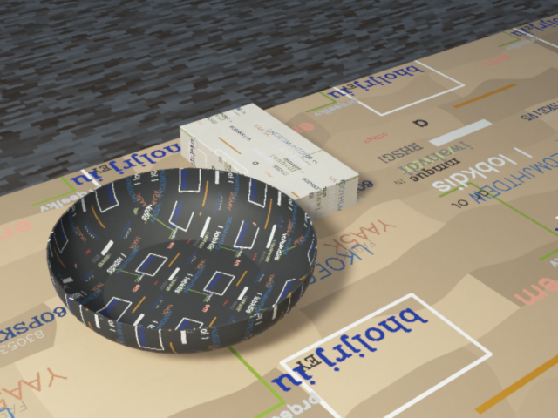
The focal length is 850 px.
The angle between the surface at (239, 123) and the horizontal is 0°.
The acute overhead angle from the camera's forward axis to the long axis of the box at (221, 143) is 39°.
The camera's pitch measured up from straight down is 55°.
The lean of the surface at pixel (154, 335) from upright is 3°.
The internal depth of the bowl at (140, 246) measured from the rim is 0.049 m.
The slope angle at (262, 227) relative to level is 45°.
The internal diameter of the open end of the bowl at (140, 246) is 0.198 m.
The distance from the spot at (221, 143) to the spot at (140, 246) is 0.140 m.
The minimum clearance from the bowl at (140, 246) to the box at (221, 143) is 0.009 m.
